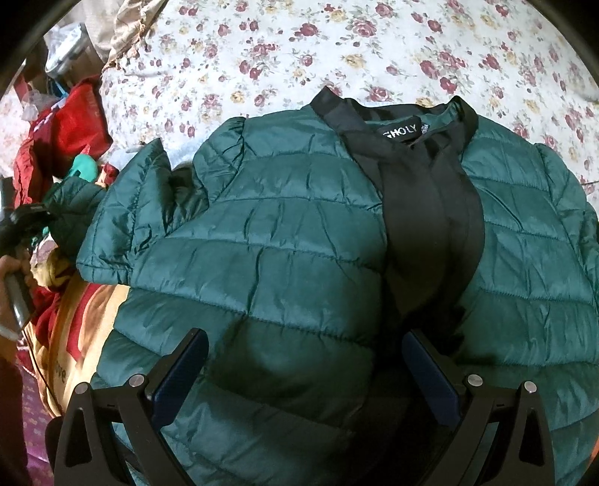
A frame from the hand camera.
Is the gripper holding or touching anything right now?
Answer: The jaws are open and not gripping anything, though they're right over the jacket.
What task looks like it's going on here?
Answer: Probably folding or arranging a jacket.
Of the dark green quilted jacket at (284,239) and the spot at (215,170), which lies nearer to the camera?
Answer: The dark green quilted jacket at (284,239)
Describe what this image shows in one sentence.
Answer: A dark green quilted jacket with black trim is laid out in front of a floral-patterned fabric, with open gripper jaws in the foreground and some red and patterned cloth off to the left.
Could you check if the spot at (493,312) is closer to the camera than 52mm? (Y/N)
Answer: N
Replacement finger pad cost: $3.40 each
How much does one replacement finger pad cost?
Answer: One replacement finger pad costs $3.40.
